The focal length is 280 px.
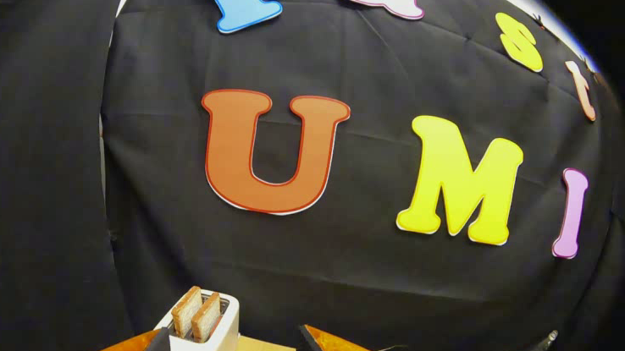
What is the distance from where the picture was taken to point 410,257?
22.68 inches

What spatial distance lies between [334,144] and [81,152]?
22.18 inches

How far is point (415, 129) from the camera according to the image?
0.562 m

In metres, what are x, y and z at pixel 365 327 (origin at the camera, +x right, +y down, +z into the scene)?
(0.160, 0.424, 0.580)

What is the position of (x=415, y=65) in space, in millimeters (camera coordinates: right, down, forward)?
(252, -293, 549)

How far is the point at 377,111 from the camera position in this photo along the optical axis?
56.3 centimetres

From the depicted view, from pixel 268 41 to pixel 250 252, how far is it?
0.559 metres

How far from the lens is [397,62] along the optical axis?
1.804 ft

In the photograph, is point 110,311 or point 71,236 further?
point 110,311

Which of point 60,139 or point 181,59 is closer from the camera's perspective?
point 60,139

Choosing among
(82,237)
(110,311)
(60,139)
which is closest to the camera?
(60,139)

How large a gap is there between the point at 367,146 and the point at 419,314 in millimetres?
485

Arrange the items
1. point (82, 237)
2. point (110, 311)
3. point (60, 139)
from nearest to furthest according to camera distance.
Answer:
point (60, 139), point (82, 237), point (110, 311)

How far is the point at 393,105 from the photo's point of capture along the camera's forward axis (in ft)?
1.841

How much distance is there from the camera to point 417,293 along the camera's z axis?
0.575 meters

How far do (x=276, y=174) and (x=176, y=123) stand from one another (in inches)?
10.57

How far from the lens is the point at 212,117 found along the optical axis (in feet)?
1.850

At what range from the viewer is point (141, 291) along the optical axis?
1.877ft

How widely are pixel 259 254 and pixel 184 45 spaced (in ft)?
1.995

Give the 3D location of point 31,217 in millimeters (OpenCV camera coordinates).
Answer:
(-567, 69, 322)

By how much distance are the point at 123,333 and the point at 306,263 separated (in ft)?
2.018

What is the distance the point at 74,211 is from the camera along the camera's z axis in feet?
1.393
